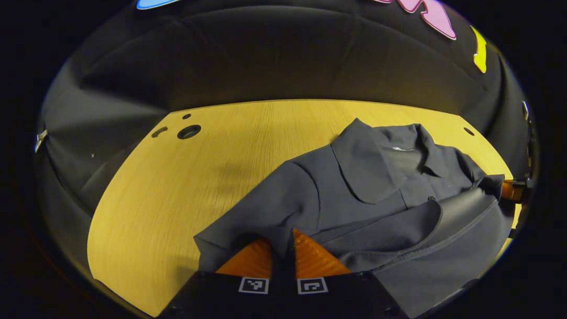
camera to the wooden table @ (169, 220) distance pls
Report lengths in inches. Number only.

6.1

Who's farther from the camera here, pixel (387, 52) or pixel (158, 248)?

pixel (387, 52)

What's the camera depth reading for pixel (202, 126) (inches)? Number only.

12.7

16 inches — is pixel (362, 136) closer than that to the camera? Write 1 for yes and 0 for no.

1

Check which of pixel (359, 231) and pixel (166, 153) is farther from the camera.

pixel (166, 153)

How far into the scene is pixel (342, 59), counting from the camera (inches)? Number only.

11.3

